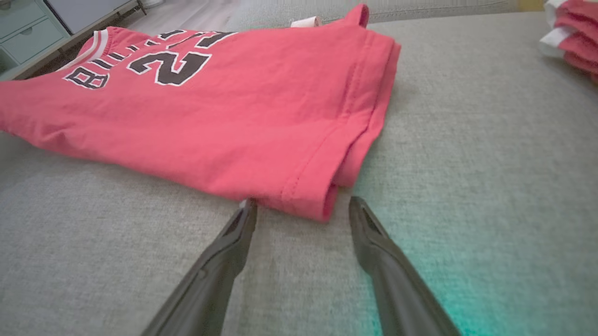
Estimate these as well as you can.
The estimated depth of pixel (449, 171) from the camera is 4.3in.
From the viewpoint of this photo, pixel (216, 284) is 2.7in away.
In camera coordinates, pixel (447, 25) has a depth of 8.5in.
The photo places pixel (246, 103) at a depth of 5.9in.
The estimated depth of pixel (258, 255) from the camera is 3.9in.
